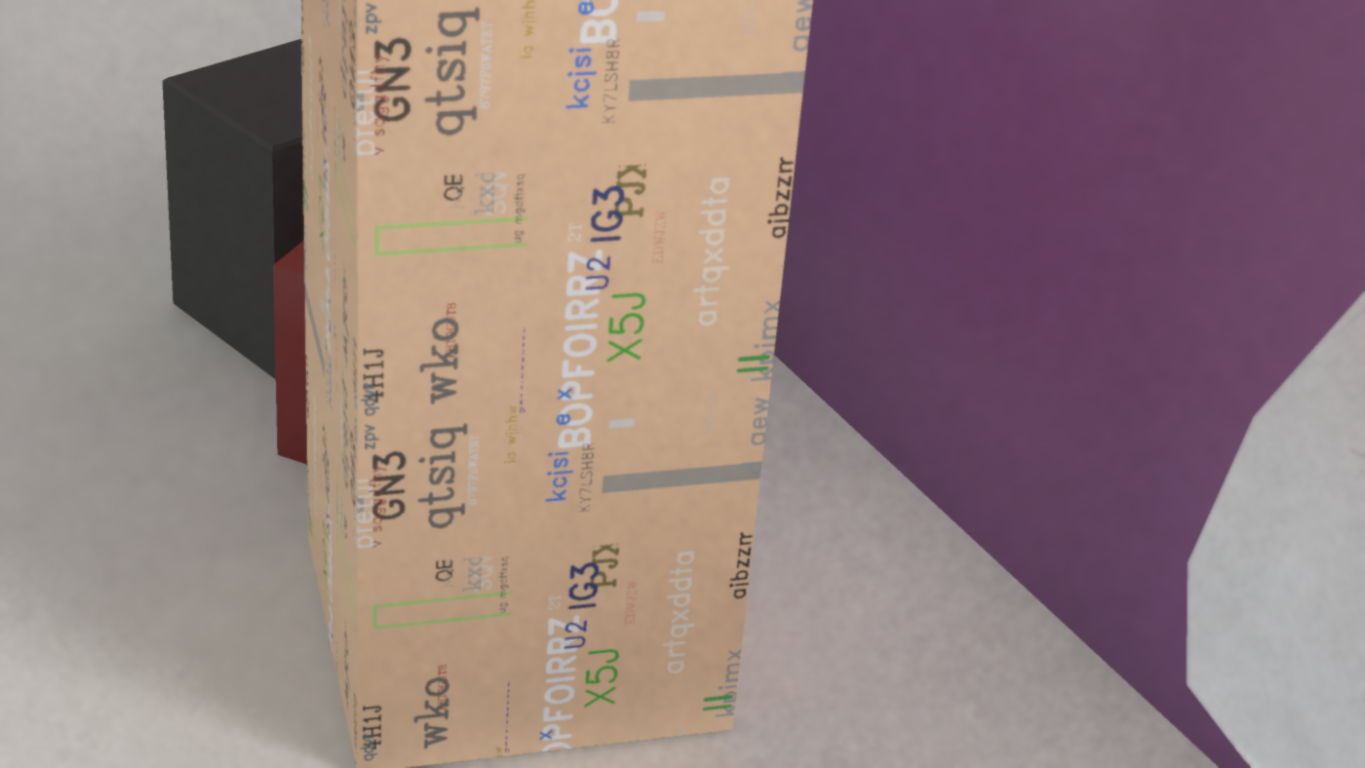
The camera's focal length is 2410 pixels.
Checking: how far is point (1150, 243) from my camera right now?
Answer: Estimated at 42.4 centimeters.
What's the depth of point (584, 573) in this frame?
Answer: Looks like 40.9 centimeters.
For point (1187, 456) and point (509, 122), whose distance to the camera is larger?
Answer: My answer is point (1187, 456).
nearer the camera? point (154, 426) or point (1130, 66)
Answer: Point (1130, 66), it seems.
